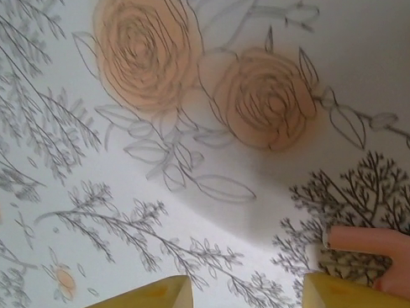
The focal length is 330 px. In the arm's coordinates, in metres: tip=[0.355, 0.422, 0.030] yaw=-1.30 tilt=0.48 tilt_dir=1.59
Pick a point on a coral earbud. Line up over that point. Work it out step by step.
Coral earbud: at (405, 265)
Going straight down, the gripper lands at: (265, 263)
Offset right in the picture ≈ 0.038 m
Offset up in the picture ≈ 0.014 m
Picture right, in the arm's axes = (cos(yaw), sin(yaw)) = (cos(-1.30), sin(-1.30)) = (0.267, -0.964)
Picture up, in the arm's axes = (-sin(yaw), cos(yaw)) = (0.964, 0.267)
Move = offset right × picture right + offset up × picture up = 0.038 × (0.267, -0.964) + 0.014 × (0.964, 0.267) = (0.024, -0.033) m
Goal = tip + move = (0.355, 0.422) + (0.024, -0.033) = (0.379, 0.389) m
Distance to move = √(0.024² + (-0.033)²) = 0.041 m
Lined up to begin with (within 0.02 m)? 0.041 ≥ 0.02, so no
